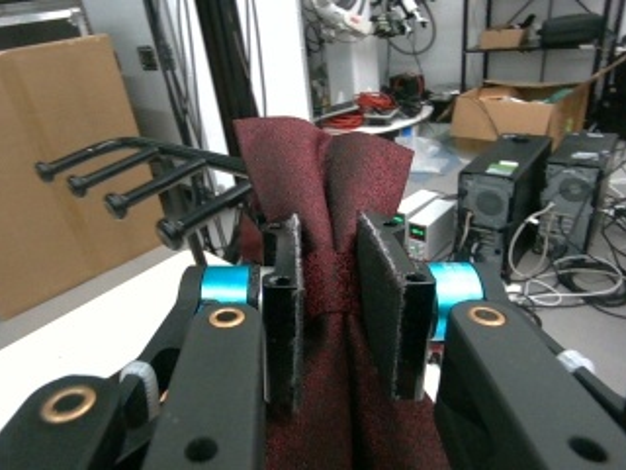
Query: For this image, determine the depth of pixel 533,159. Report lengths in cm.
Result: 136
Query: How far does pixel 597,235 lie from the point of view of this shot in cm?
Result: 160
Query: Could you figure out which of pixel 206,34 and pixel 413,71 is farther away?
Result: pixel 413,71
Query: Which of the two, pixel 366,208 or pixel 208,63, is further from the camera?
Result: pixel 208,63
